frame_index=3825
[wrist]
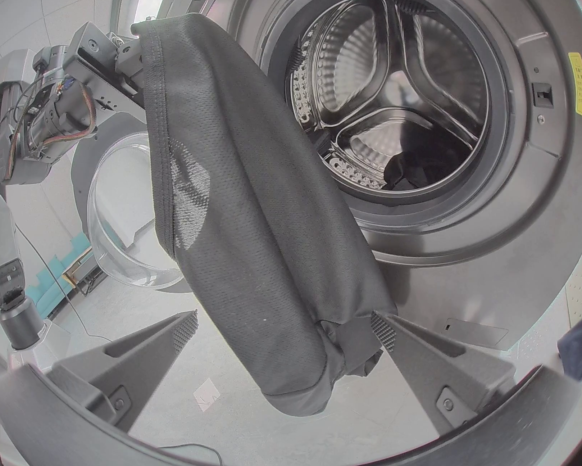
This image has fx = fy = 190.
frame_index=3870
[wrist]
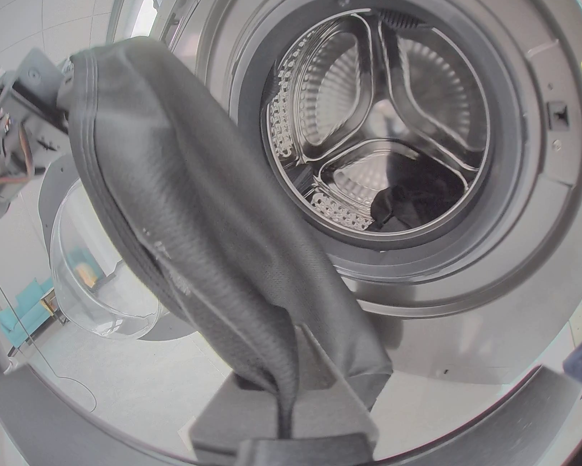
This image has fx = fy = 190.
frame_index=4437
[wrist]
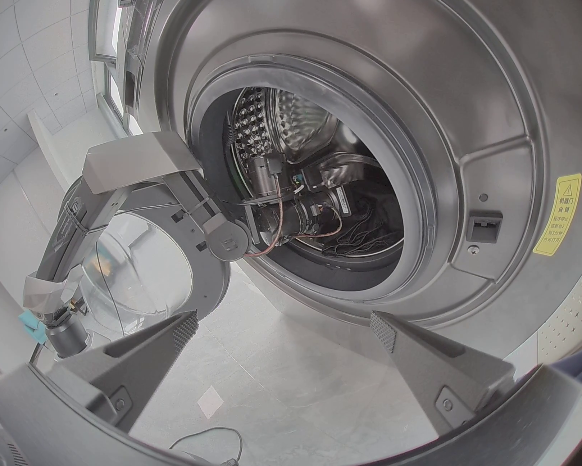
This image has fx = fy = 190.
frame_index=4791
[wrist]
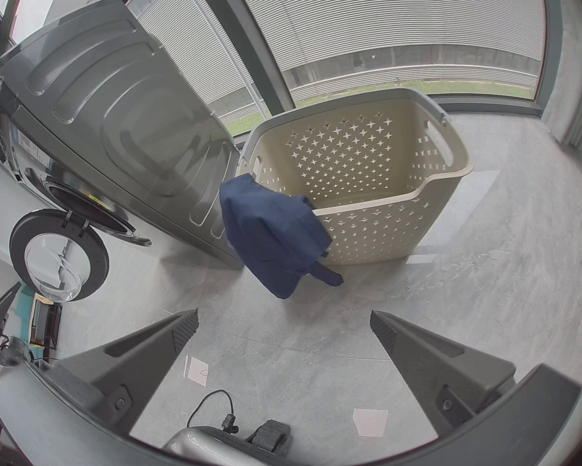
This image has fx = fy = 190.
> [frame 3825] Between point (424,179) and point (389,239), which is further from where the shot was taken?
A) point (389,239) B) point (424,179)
B)
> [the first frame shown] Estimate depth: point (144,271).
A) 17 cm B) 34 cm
B)
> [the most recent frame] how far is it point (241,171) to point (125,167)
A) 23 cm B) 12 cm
A)
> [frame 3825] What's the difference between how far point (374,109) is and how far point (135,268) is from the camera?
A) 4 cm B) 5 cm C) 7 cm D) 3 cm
B)
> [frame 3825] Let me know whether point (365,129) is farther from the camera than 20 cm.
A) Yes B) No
A)
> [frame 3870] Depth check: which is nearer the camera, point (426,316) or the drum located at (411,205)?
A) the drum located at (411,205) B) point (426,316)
B)
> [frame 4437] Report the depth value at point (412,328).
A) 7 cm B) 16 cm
A)
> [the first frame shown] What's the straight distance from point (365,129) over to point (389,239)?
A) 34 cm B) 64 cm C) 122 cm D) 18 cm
A)
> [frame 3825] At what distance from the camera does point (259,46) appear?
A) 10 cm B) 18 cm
B)
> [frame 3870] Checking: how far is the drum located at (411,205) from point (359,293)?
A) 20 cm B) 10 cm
A)
